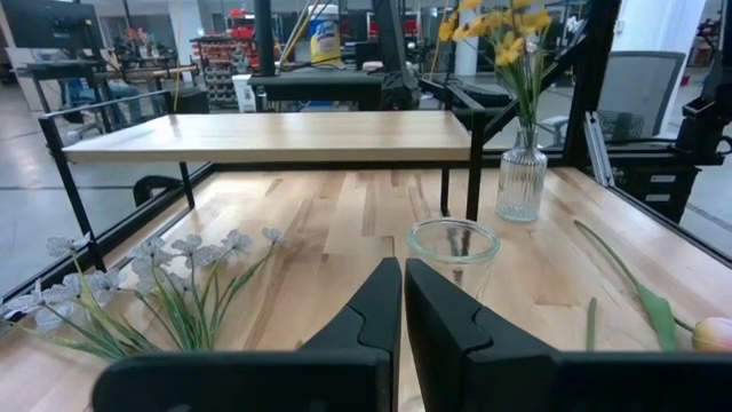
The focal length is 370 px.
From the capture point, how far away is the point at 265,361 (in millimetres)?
34

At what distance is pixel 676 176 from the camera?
2.469ft

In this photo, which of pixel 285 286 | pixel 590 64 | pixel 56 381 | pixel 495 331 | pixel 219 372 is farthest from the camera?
pixel 590 64

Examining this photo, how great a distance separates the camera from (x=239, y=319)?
37.5cm

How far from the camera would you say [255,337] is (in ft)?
1.16

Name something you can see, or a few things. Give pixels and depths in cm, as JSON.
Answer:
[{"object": "small ribbed vase", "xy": [520, 188], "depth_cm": 52.1}]

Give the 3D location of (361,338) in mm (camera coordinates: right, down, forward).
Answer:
(-1, 21, 61)

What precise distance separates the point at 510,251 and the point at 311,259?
0.25 metres

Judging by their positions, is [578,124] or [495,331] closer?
[495,331]

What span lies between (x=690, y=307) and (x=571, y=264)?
0.366 feet

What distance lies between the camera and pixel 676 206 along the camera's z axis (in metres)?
0.77

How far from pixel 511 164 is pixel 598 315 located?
239mm

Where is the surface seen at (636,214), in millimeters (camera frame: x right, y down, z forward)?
(393, 7, 540)

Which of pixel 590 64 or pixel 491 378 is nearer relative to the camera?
pixel 491 378

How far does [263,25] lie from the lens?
109.0cm

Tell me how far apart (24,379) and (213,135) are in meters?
0.34

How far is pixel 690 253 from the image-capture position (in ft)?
1.47

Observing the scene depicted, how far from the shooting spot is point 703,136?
72.9cm
